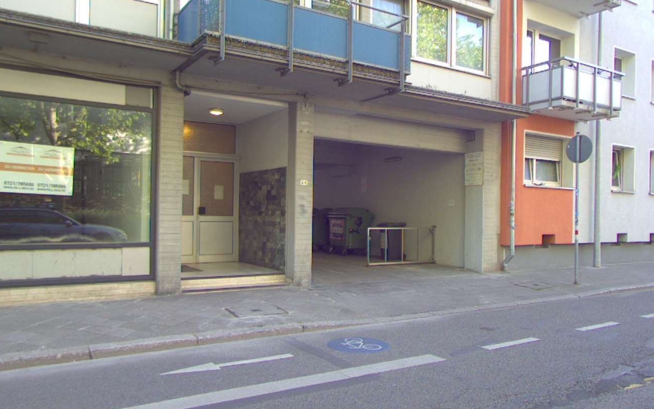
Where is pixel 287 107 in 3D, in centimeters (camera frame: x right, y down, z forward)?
(-77, -177, 956)

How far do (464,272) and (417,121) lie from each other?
356cm

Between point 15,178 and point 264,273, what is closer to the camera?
point 15,178

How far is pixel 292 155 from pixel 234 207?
266 cm

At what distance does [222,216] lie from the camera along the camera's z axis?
1125 centimetres

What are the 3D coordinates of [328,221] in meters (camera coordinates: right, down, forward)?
(0.02, 0.52, 16.10)

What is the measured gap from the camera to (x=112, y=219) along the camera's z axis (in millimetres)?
10631

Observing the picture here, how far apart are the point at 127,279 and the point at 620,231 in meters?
14.4

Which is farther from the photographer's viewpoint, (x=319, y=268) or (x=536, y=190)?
(x=536, y=190)

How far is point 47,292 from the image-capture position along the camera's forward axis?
7.13m

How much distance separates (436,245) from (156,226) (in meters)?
8.13

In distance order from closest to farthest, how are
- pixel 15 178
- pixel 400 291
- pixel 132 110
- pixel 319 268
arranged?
pixel 15 178 < pixel 132 110 < pixel 400 291 < pixel 319 268

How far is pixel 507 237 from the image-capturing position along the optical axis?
12.5 meters

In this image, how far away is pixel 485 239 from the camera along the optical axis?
12476mm

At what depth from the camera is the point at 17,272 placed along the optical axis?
694 cm

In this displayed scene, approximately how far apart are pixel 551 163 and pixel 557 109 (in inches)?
70.0

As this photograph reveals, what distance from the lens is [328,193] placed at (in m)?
18.1

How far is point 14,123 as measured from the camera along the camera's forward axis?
11974mm

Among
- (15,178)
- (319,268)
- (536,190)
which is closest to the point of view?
(15,178)

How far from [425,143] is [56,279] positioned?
332 inches

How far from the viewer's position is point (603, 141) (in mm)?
15051

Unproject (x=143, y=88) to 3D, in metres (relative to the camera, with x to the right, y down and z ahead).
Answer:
(-2.96, -1.79, 7.89)

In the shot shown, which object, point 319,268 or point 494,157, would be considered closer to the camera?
point 319,268
